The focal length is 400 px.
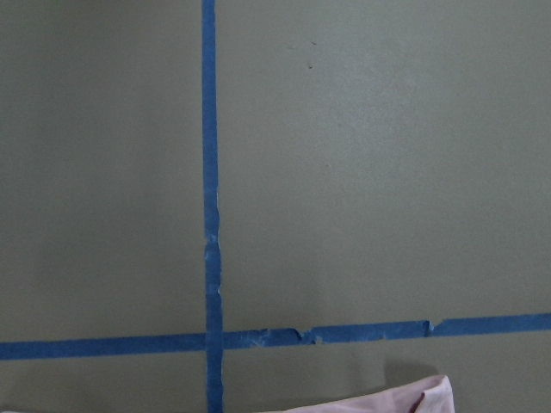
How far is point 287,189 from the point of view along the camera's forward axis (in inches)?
10.42

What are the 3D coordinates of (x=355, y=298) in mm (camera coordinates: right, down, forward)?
(48, 57, 244)

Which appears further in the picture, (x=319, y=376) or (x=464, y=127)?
(x=464, y=127)

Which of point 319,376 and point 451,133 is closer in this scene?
point 319,376

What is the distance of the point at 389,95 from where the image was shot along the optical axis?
0.288m

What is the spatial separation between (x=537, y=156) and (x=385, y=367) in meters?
0.182

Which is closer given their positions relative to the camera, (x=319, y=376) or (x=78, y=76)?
(x=319, y=376)

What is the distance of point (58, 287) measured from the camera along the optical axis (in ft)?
0.789

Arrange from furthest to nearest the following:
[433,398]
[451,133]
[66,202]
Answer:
[451,133], [66,202], [433,398]

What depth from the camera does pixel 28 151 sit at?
0.267 metres

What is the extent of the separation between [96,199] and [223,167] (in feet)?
0.277

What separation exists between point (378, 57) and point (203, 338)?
23.2 centimetres

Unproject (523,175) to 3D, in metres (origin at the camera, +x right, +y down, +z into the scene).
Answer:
(0.170, -0.021, 0.273)

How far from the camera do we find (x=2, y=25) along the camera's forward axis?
0.296 metres

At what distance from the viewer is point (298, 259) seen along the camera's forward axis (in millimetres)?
251

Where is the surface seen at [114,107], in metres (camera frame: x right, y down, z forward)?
(-0.114, -0.068, 0.279)

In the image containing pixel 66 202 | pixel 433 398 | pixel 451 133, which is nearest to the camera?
pixel 433 398

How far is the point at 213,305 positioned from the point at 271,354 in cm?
4.5

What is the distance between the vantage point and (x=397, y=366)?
23.2 cm

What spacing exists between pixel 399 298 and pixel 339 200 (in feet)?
0.234

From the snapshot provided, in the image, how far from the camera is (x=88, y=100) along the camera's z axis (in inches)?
11.01

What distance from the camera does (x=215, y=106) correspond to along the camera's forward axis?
28.2cm

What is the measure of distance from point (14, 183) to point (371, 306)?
0.794ft
